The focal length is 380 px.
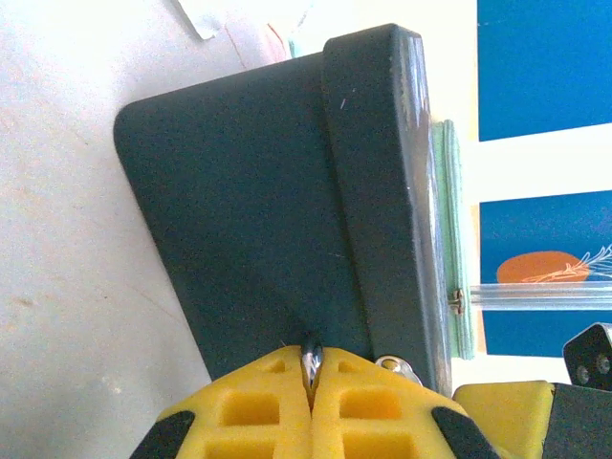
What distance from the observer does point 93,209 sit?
0.297 ft

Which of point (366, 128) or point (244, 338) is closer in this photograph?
point (366, 128)

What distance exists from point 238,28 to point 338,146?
119 millimetres

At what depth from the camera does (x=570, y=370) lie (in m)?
0.221

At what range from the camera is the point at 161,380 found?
107 millimetres

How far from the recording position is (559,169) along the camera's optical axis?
546 mm

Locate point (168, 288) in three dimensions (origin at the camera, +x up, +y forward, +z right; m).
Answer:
(-0.018, 0.112, -0.041)

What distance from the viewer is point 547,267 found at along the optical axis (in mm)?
718

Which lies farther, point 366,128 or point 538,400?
point 538,400

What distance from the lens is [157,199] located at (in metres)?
0.098

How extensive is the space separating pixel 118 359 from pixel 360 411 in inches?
2.43

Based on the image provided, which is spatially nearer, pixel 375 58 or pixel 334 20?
pixel 375 58

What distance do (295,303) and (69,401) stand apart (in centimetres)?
5.5

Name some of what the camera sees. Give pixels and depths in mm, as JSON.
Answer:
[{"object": "tin box", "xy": [259, 211], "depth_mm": 90}, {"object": "key", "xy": [313, 360], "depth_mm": 82}]

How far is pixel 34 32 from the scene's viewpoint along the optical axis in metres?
0.080

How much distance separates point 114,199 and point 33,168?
20 mm

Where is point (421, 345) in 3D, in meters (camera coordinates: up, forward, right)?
(-0.028, 0.090, 0.027)

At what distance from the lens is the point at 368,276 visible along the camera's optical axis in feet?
0.281
